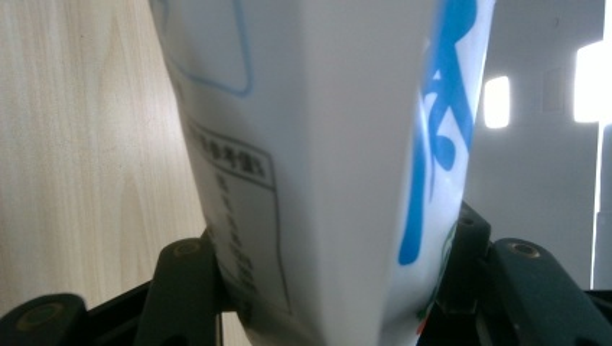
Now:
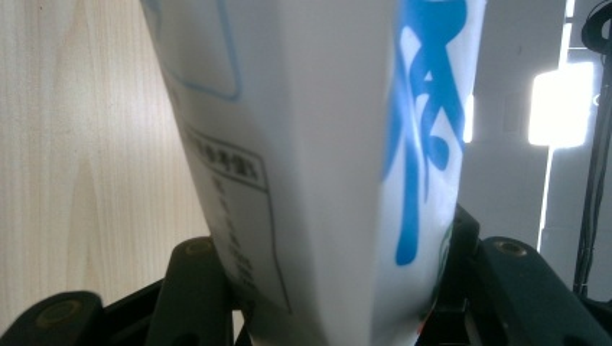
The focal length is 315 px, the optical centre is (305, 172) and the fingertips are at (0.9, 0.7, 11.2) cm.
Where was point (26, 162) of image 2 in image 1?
[79, 180]
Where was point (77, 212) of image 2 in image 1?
[126, 224]
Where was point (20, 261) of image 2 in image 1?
[81, 271]
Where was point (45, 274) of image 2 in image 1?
[103, 282]
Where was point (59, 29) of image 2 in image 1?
[99, 54]
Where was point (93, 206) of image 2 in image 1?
[139, 217]
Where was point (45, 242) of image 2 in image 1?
[100, 253]
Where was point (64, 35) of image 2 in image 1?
[103, 59]
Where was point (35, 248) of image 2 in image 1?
[92, 259]
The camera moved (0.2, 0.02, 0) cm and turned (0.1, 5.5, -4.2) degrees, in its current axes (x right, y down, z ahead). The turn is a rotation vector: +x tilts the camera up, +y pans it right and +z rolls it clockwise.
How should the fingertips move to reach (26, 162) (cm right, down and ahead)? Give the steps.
In image 1: (79, 180)
Lens distortion: small
Corrected for the turn = (79, 180) rotated by (-0.1, -5.5, 4.2) degrees = (30, 162)
Parallax in x = 30 − 26 = 4 px, too small to triangulate
Depth by eye ≈ 13.4 cm
Right of the camera ≈ -12.0 cm
Down from the camera ≈ -0.5 cm
From the fingertips = (right, down, depth) − fingertips = (-12.0, -0.5, 13.4) − (0.9, 0.7, 11.2) = (-12.9, -1.2, 2.2) cm
Would closing now pinch that exact spot? no
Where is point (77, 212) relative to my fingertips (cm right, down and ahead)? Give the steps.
In image 1: (126, 224)
Lens distortion: small
Corrected for the turn = (126, 224) rotated by (-0.1, -5.5, 4.2) degrees = (80, 213)
Parallax in x = 80 − 77 = 3 px, too small to triangulate
Depth by eye ≈ 16.2 cm
Right of the camera ≈ -11.9 cm
Down from the camera ≈ 2.1 cm
From the fingertips = (right, down, depth) − fingertips = (-11.9, 2.1, 16.2) − (0.9, 0.7, 11.2) = (-12.8, 1.4, 5.0) cm
Would closing now pinch that exact spot? no
